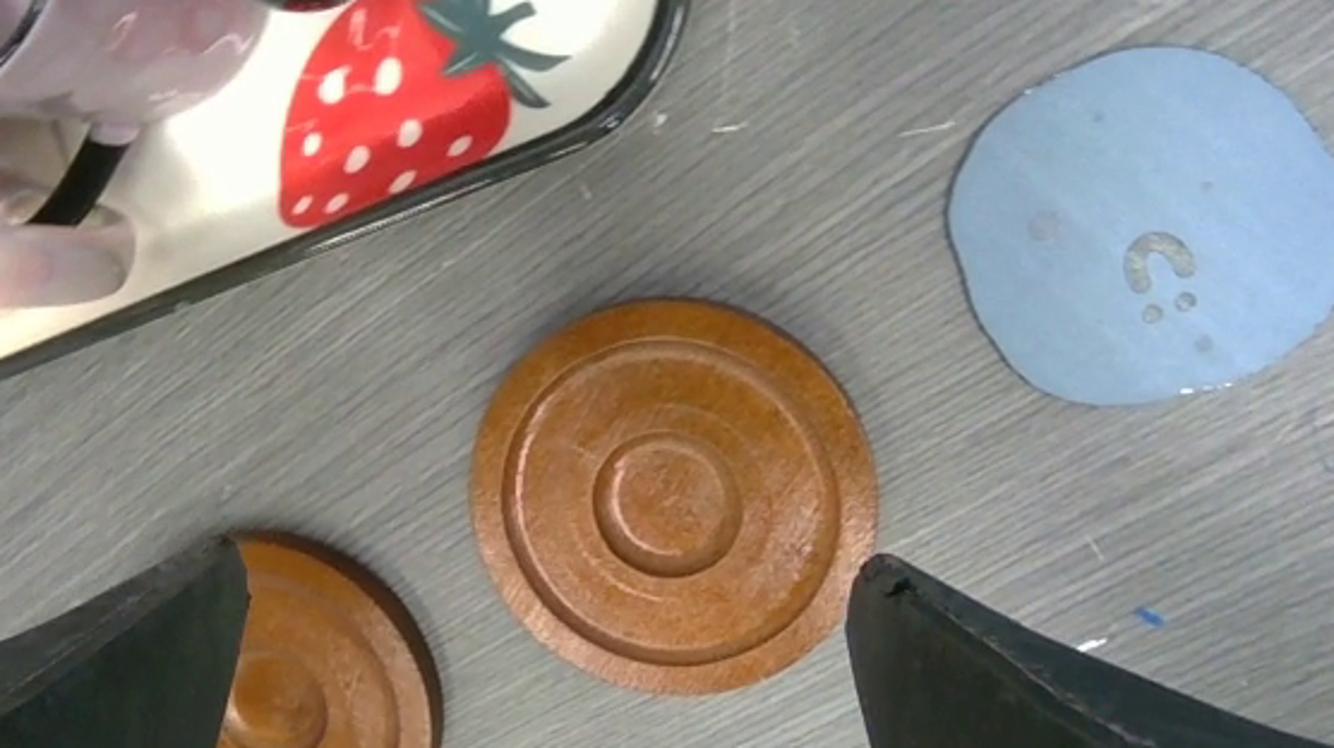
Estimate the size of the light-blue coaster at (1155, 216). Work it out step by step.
Real size ≈ 8.5 cm
Edge pixels: (1074, 67), (1232, 383)
Apparent size = √((1232 − 1074)² + (383 − 67)²) = 353 px
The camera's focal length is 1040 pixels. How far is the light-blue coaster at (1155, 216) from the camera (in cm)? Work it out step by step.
Distance = focal length × real size ÷ apparent size = 1040 × 8.5 ÷ 353 = 25.0 cm
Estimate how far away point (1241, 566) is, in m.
0.26
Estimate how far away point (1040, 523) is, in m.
0.27
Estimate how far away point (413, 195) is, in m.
0.27
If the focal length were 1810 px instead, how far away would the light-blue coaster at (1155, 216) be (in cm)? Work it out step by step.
Distance = focal length × real size ÷ apparent size = 1810 × 8.5 ÷ 353 = 43.6 cm
